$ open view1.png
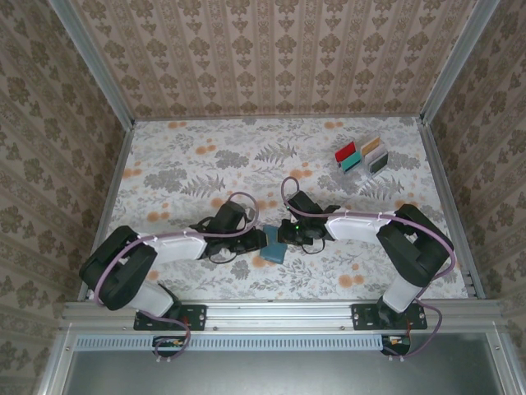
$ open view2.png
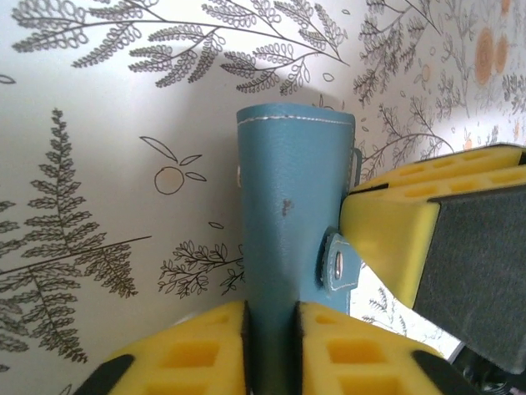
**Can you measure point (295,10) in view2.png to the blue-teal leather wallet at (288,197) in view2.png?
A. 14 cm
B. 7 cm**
B. 7 cm

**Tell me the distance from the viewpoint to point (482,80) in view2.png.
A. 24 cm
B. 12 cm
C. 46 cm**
A. 24 cm

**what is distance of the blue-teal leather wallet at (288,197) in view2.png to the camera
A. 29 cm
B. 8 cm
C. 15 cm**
B. 8 cm

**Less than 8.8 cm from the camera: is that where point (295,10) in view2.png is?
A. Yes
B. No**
B. No

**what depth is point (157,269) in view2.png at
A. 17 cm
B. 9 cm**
B. 9 cm

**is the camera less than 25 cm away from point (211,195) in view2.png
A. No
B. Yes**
B. Yes

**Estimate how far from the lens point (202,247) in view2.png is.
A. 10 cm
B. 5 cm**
A. 10 cm

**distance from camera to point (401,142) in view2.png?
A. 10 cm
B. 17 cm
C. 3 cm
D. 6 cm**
B. 17 cm

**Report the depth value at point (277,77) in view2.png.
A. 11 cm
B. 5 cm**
A. 11 cm

